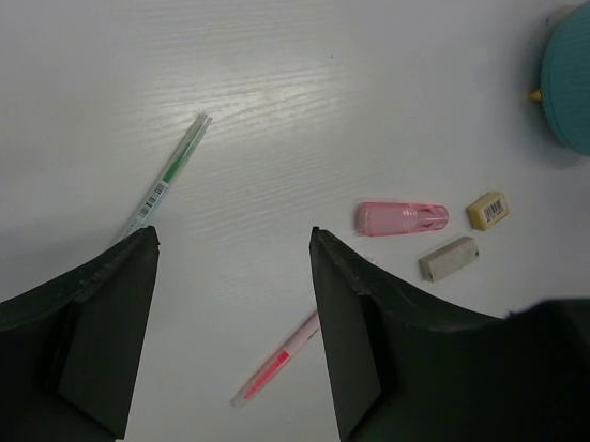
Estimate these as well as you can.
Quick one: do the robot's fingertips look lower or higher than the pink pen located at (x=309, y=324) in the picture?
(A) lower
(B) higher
(B) higher

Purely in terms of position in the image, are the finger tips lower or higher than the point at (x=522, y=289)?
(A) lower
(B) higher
(B) higher

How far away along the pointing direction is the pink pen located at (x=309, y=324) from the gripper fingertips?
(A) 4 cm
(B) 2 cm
(A) 4 cm

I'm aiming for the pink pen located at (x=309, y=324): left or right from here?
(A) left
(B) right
(B) right

